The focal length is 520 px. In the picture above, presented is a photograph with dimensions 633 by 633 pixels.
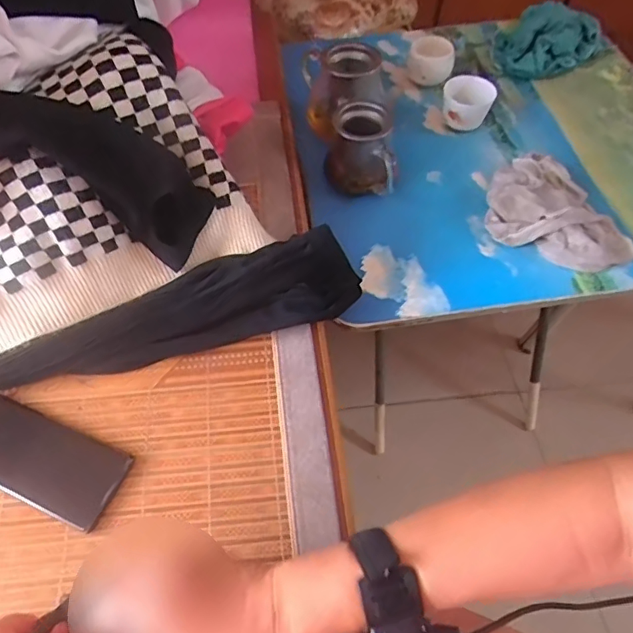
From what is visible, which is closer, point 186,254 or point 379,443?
point 186,254

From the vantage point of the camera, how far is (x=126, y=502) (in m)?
0.43

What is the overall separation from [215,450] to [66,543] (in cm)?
14.2

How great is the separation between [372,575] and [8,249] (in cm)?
44.4

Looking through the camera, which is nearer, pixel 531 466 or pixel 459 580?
pixel 459 580

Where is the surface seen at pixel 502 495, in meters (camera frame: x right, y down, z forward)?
(0.110, 0.107, 0.307)

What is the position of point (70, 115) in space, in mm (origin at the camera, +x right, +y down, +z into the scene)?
(-243, -198, 508)

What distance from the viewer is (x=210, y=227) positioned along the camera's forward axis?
560mm

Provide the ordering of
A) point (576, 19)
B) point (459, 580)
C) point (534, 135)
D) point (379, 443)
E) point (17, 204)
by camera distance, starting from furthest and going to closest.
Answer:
1. point (379, 443)
2. point (576, 19)
3. point (534, 135)
4. point (17, 204)
5. point (459, 580)

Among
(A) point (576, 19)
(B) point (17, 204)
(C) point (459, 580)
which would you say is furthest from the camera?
(A) point (576, 19)

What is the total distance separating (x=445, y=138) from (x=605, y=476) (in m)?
0.58

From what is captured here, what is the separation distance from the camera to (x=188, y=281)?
54.7 centimetres

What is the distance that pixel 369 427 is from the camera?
1.15m

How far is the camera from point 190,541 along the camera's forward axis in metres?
0.32

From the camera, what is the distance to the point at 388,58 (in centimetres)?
90.5

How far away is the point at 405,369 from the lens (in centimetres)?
120.0

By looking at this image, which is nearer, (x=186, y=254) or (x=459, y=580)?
(x=459, y=580)

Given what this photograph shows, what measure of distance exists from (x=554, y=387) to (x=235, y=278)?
3.329 ft

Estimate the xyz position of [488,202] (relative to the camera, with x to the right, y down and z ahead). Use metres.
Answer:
(0.220, -0.146, 0.687)

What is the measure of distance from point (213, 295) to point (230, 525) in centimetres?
22.0

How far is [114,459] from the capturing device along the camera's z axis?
442 millimetres

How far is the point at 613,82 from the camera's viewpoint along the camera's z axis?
831 millimetres

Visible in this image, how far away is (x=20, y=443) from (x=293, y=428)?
0.25 meters
